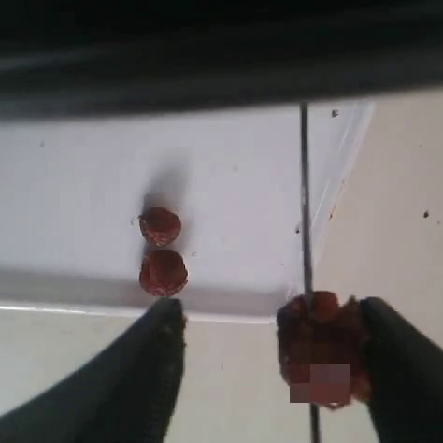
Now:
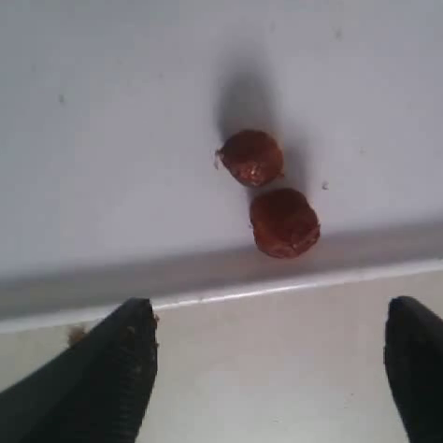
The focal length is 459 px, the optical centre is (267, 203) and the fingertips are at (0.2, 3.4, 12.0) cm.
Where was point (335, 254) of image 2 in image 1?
[190, 300]
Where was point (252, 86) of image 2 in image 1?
[172, 182]
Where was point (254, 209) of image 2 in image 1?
[149, 260]
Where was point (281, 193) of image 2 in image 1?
[170, 254]
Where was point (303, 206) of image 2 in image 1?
[180, 265]
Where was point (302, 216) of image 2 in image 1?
[178, 272]
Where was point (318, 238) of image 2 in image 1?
[182, 288]
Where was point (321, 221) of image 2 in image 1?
[188, 278]
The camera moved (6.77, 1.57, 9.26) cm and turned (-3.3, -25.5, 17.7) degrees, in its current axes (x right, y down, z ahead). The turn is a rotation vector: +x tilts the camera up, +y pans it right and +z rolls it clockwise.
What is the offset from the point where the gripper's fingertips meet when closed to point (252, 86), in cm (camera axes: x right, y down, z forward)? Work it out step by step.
Same point in image 1: (172, 182)
Lens distortion: small
Corrected for the turn = (172, 182) rotated by (3.3, 25.5, -17.7) degrees = (370, 153)
Disparity in x = 370 - 252 = 118 px
Pixels from centre = 370 - 267 = 103 px
Depth = (focal length * move right - pixels from centre * move ahead) / disparity = (459 * 6.77 - 103 * 9.26) / 118 = (3107.43 - 953.78) / 118 = 2153.65 / 118 = 18.3 cm
Right of the camera = (x - centre x) * depth / focal length = (252 - 267) * 18.3 / 459 = -0.6 cm
Down from the camera = (y - centre y) * depth / focal length = (86 - 203) * 18.3 / 459 = -4.7 cm
From the fingertips = (right, down, depth) - fingertips = (-0.6, -4.7, 18.3) - (0.2, 3.4, 12.0) = (-0.8, -8.1, 6.3) cm
Between the fingers? no
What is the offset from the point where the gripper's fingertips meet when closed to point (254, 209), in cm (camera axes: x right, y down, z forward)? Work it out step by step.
Same point in image 1: (149, 260)
Lens distortion: small
Corrected for the turn = (149, 260) rotated by (3.3, 25.5, -17.7) degrees = (373, 234)
Disparity in x = 373 - 254 = 119 px
Pixels from centre = 373 - 267 = 106 px
Depth = (focal length * move right - pixels from centre * move ahead) / disparity = (459 * 6.77 - 106 * 9.26) / 119 = (3107.43 - 981.56) / 119 = 2125.87 / 119 = 17.9 cm
Right of the camera = (x - centre x) * depth / focal length = (254 - 267) * 17.9 / 459 = -0.5 cm
Down from the camera = (y - centre y) * depth / focal length = (209 - 203) * 17.9 / 459 = 0.2 cm
From the fingertips = (right, down, depth) - fingertips = (-0.5, 0.2, 17.9) - (0.2, 3.4, 12.0) = (-0.7, -3.2, 5.9) cm
Between the fingers? no
